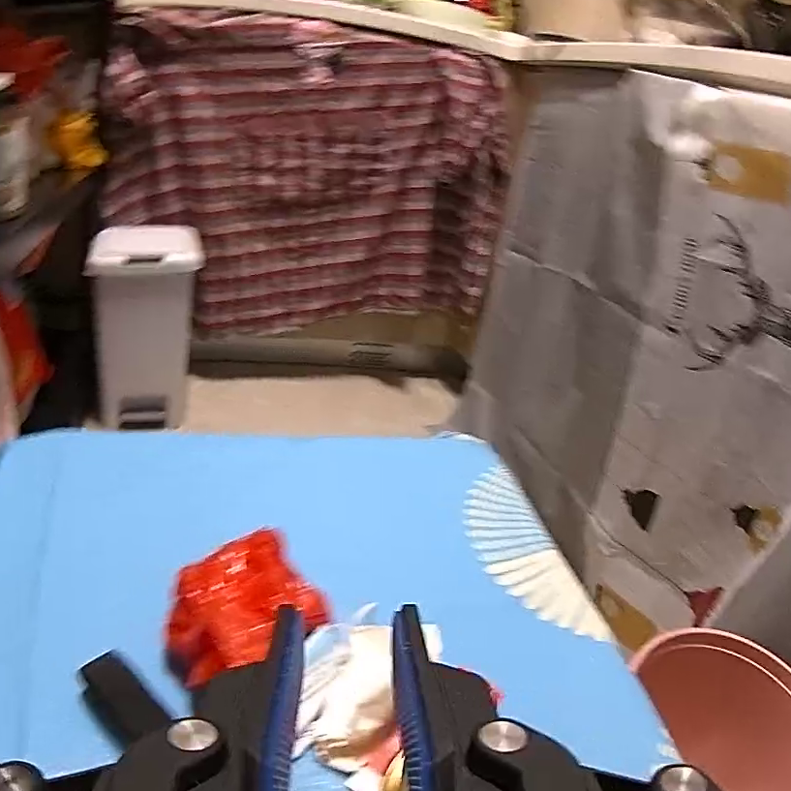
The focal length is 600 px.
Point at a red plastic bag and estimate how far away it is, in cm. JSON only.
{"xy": [228, 595], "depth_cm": 30.6}
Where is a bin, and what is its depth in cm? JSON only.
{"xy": [142, 268], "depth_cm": 87.2}
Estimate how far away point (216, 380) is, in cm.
128.2
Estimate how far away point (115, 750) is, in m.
0.274
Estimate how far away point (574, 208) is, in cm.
87.8
